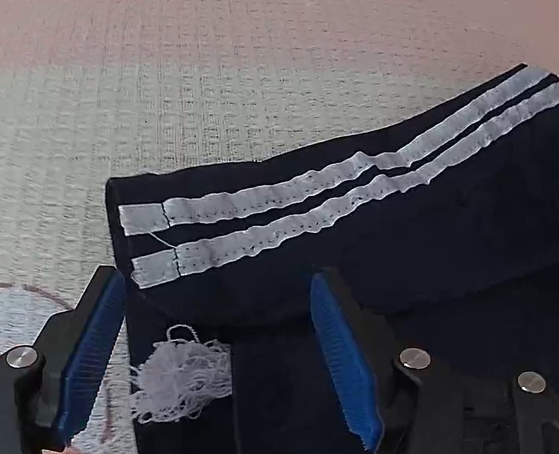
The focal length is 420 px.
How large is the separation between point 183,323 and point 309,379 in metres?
0.052

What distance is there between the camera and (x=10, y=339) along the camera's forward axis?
0.403 ft

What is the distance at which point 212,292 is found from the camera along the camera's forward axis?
0.161 m

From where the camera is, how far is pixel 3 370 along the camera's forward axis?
6.3 cm

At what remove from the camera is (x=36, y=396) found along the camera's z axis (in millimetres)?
64

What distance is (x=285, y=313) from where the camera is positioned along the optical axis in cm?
16.2

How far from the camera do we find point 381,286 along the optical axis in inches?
6.75

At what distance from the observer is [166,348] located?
15.0 centimetres

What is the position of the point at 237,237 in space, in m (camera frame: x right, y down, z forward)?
(-0.017, 0.004, 0.169)

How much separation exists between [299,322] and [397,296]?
43 mm

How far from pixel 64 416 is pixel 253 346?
0.101 m

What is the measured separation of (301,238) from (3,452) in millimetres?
140

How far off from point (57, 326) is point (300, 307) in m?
0.100

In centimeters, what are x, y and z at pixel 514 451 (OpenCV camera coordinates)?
(4.3, 4.2, 6.0)

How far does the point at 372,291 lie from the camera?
0.170 meters

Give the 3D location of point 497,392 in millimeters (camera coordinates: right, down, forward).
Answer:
(45, 35, 74)

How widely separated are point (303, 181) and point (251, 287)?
0.051 metres

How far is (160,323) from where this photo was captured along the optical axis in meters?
0.151
